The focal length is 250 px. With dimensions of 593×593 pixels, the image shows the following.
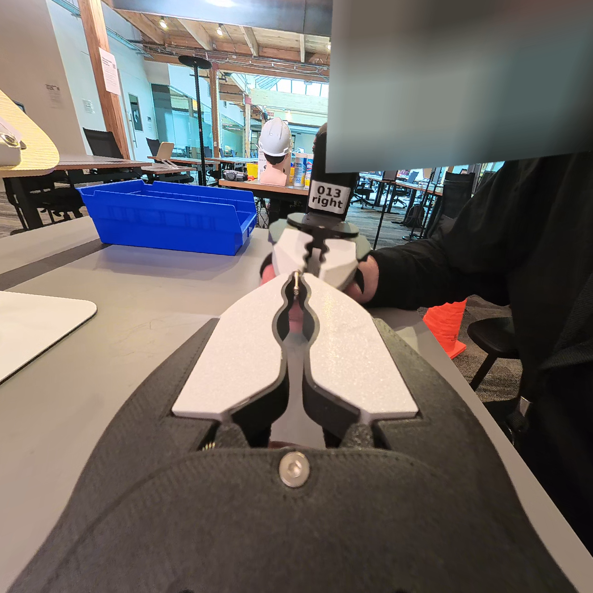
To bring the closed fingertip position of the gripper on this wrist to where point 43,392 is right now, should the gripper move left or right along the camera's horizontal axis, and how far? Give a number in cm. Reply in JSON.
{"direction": "left", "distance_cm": 20.8}

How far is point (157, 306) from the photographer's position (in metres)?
0.328

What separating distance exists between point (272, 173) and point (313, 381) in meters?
1.849

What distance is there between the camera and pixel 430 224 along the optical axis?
3615 mm

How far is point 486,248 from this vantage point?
311 millimetres

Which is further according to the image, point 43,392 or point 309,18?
point 309,18

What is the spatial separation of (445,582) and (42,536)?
0.202 meters

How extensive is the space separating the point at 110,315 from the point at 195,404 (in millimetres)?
310

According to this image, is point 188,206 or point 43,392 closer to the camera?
point 43,392

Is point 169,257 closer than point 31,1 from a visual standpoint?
Yes

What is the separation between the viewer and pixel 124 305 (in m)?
0.322

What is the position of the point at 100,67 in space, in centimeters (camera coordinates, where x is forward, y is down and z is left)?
(317.9, -292.6, 250.4)

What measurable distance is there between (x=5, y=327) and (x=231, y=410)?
34.8cm

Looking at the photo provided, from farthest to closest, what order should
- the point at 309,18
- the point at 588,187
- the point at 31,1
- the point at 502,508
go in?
1. the point at 31,1
2. the point at 309,18
3. the point at 588,187
4. the point at 502,508

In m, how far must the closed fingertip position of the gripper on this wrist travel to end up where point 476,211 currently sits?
0.313

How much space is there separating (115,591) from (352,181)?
268 millimetres

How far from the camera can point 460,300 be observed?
412 mm

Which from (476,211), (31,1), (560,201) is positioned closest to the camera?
(560,201)

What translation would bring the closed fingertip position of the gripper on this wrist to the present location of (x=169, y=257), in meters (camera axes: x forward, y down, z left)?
(0.328, -0.063, 0.241)

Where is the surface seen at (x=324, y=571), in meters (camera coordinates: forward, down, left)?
(0.038, 0.042, -0.004)

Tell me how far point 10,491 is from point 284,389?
0.666 feet

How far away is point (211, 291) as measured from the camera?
0.377 m

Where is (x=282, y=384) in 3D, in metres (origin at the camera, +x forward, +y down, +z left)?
(0.071, 0.025, 0.004)

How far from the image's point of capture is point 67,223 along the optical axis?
58.0 cm

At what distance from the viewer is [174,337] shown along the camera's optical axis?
27.9 cm

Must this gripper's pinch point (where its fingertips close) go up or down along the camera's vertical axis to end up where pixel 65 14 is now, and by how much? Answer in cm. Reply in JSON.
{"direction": "up", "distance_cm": 499.6}

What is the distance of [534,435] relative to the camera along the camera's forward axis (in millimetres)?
209
